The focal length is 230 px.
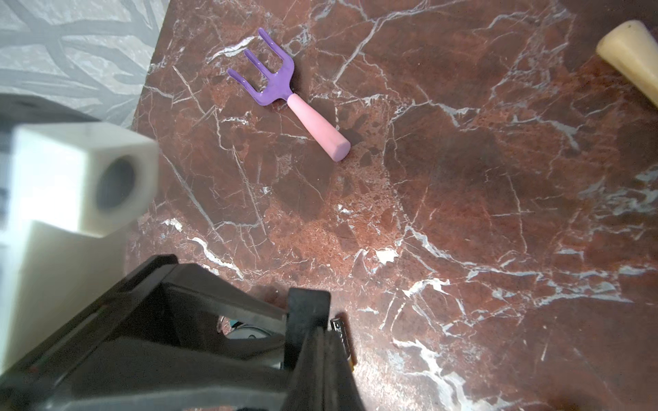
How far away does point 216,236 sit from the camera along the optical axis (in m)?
0.34

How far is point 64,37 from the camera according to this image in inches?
15.90

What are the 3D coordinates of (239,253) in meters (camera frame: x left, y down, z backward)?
(0.114, 0.061, -0.320)

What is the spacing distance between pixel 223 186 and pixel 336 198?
180 mm

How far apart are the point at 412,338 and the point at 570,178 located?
0.607 ft

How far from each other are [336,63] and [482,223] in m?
0.23

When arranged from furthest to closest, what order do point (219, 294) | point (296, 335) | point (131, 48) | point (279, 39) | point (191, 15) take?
point (131, 48) > point (191, 15) > point (279, 39) > point (219, 294) > point (296, 335)

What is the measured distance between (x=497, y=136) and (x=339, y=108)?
163 millimetres

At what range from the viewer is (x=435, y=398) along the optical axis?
211 millimetres

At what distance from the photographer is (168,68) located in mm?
431

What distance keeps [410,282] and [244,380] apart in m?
0.18

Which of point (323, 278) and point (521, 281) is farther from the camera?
point (323, 278)

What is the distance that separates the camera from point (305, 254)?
0.28 m

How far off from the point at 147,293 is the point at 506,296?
0.850 feet

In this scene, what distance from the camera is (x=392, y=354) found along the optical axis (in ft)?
0.75

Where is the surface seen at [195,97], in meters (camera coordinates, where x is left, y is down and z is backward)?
(0.212, -0.173, -0.391)

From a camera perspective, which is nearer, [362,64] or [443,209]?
[443,209]

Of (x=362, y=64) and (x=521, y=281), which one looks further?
(x=362, y=64)

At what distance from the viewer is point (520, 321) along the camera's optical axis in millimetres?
192

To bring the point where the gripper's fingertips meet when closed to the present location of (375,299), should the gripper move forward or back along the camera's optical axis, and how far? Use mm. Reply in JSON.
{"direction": "forward", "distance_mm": 146}

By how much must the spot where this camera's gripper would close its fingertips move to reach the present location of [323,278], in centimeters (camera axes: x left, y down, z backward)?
(-0.1, 2.7, -17.2)

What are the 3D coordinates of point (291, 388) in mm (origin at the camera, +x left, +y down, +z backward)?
(8, 46, -63)

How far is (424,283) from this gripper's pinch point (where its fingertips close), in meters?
0.16

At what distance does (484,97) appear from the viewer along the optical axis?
0.22 m

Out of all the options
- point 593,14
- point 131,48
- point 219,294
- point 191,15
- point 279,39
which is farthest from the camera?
point 131,48

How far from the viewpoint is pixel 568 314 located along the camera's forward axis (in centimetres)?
18.1

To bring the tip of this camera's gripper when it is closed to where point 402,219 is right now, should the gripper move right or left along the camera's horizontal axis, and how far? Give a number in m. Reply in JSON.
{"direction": "right", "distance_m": 0.083}
